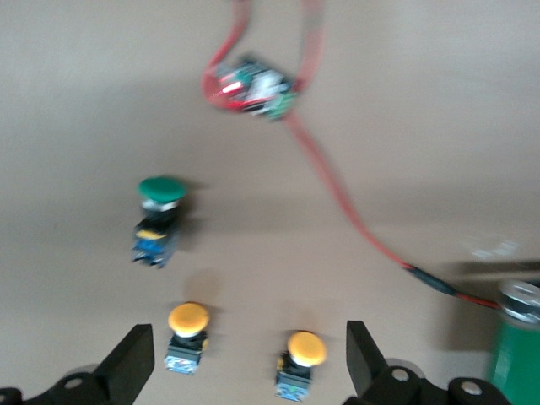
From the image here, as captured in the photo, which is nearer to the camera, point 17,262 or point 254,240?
point 254,240

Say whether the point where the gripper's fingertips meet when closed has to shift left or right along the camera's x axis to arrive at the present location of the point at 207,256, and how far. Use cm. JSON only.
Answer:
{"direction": "left", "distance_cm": 5.7}

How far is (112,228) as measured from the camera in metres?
0.329

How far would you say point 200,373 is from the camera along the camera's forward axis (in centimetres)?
40.5

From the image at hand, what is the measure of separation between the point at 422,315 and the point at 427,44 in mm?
259

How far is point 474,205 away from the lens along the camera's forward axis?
0.290 meters

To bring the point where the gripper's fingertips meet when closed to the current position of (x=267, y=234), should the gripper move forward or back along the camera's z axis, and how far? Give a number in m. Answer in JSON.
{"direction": "forward", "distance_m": 0.154}

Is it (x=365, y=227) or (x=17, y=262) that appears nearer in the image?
(x=365, y=227)

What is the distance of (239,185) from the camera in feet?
0.985

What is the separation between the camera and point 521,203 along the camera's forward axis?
0.286 meters

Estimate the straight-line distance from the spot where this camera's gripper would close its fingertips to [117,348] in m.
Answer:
0.063

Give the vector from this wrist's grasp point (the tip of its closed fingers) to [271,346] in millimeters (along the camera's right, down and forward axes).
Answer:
(9, 100, 214)

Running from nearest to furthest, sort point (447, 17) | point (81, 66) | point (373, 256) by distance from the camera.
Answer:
point (447, 17)
point (81, 66)
point (373, 256)

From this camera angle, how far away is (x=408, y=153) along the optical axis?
0.276m

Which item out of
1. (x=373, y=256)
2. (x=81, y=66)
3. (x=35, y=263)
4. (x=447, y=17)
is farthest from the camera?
(x=35, y=263)

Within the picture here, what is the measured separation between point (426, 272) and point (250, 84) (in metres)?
0.243

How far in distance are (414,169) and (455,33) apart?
0.345ft

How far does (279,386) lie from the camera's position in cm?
36.2

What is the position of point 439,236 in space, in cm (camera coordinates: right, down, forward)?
(15.6, 2.9, 30.5)

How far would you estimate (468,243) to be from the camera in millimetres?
305

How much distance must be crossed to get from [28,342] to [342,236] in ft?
1.333

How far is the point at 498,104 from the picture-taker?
0.256 meters

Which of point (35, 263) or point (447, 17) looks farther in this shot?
point (35, 263)

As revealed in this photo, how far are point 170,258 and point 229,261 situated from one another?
0.207 feet

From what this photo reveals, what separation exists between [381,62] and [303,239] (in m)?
0.166

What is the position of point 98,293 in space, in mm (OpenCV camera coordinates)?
(-196, 98, 365)

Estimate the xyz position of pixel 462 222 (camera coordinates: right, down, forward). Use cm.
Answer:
(17.4, 1.5, 29.7)
